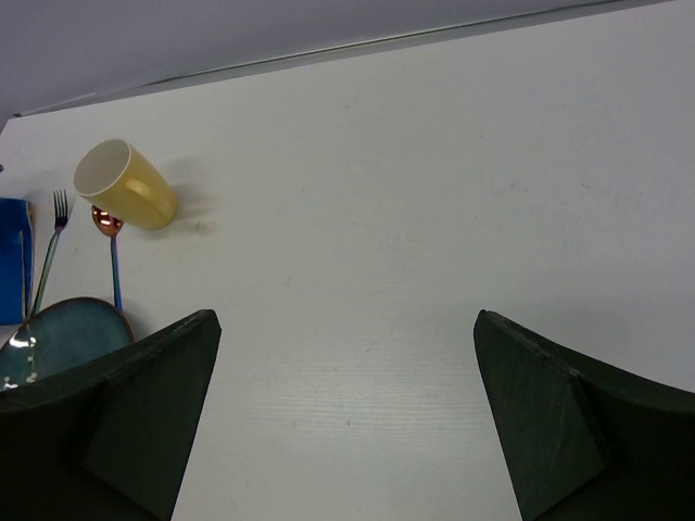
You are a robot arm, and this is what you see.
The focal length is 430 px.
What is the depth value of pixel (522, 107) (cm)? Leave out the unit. 47
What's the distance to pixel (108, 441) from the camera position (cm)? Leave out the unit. 8
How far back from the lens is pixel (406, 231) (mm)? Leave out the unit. 441
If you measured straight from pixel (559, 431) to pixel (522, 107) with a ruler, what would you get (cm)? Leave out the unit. 46
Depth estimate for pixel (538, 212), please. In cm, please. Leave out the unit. 41
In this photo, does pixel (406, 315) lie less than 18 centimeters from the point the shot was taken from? No
